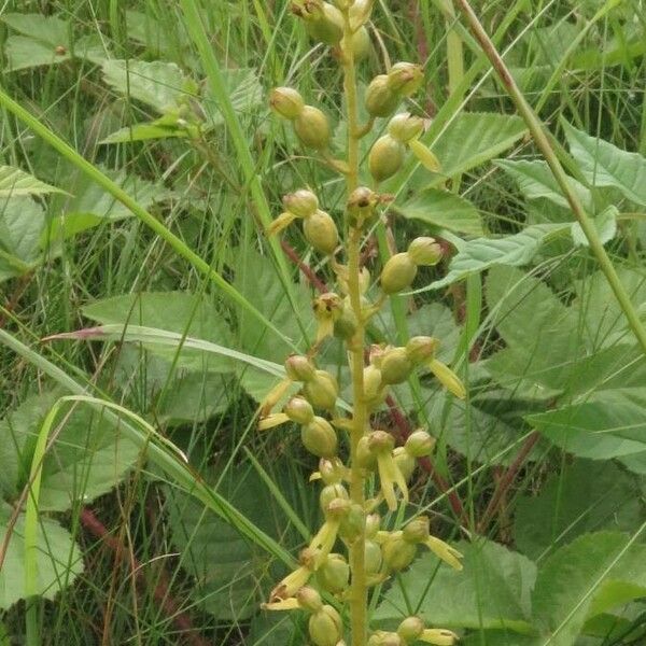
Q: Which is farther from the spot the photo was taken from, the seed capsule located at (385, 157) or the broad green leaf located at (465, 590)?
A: The broad green leaf
